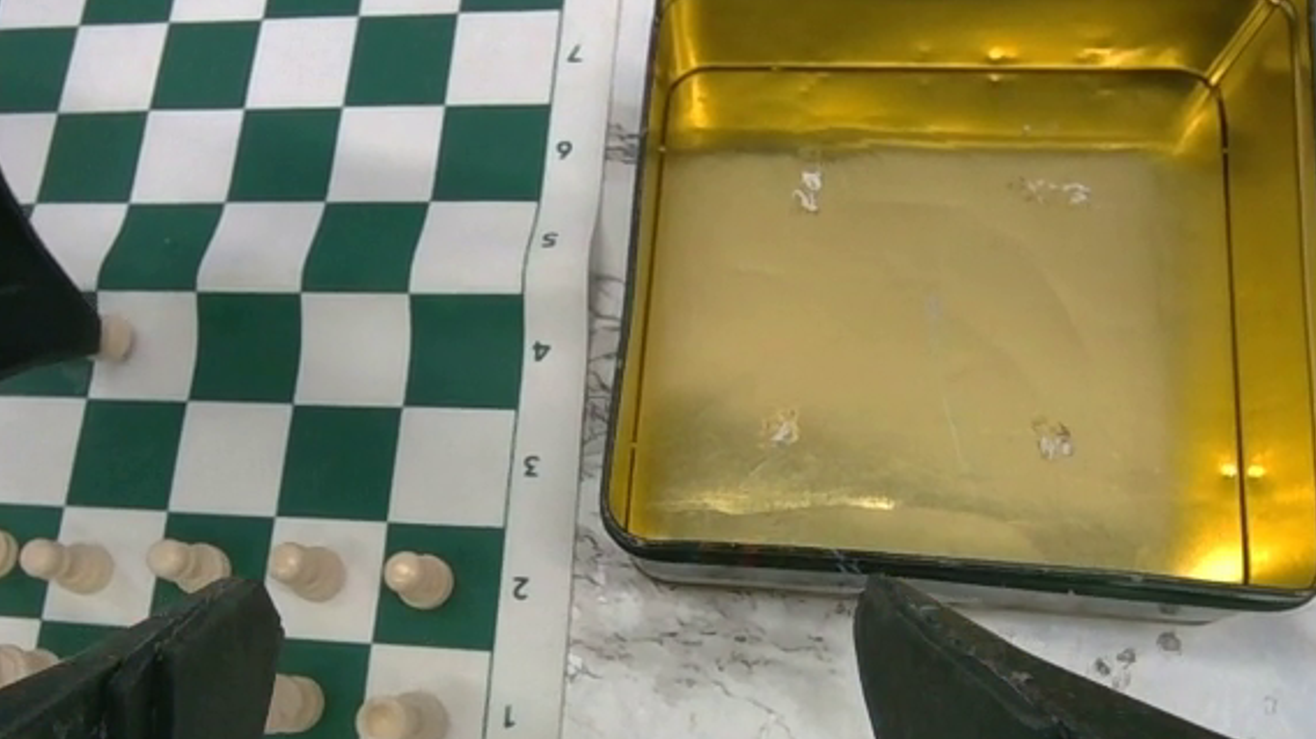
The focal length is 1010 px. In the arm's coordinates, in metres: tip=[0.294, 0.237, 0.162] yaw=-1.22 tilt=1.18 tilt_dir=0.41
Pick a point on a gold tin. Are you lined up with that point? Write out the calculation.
Gold tin: pixel (976, 388)
Going straight down, the gripper lands at: (655, 691)
Gap right in the picture ~ 0.097 m
Gap up in the picture ~ 0.084 m
Picture right, in the arm's axes = (cos(yaw), sin(yaw)) = (cos(-1.22), sin(-1.22)) = (0.344, -0.939)
Picture up, in the arm's axes = (-sin(yaw), cos(yaw)) = (0.939, 0.344)
Move = gap right * picture right + gap up * picture up = 0.097 * (0.344, -0.939) + 0.084 * (0.939, 0.344) = (0.112, -0.062) m
New position = tip + move = (0.294, 0.237) + (0.112, -0.062) = (0.406, 0.175) m
Length of the move = sqrt(0.112**2 + (-0.062)**2) = 0.128 m
Lined up (within 0.02 m)? 0.128 >= 0.02, so no
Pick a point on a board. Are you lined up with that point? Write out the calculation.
Board: pixel (293, 91)
Going straight down, the gripper lands at: (655, 691)
Gap right in the picture ~ -0.122 m
Gap up in the picture ~ 0.208 m
Picture right, in the arm's axes = (cos(yaw), sin(yaw)) = (cos(-1.22), sin(-1.22)) = (0.344, -0.939)
Picture up, in the arm's axes = (-sin(yaw), cos(yaw)) = (0.939, 0.344)
Move = gap right * picture right + gap up * picture up = -0.122 * (0.344, -0.939) + 0.208 * (0.939, 0.344) = (0.153, 0.186) m
New position = tip + move = (0.294, 0.237) + (0.153, 0.186) = (0.447, 0.423) m
Length of the move = sqrt(0.153**2 + 0.186**2) = 0.241 m
Lined up (within 0.02 m)? 0.241 >= 0.02, so no
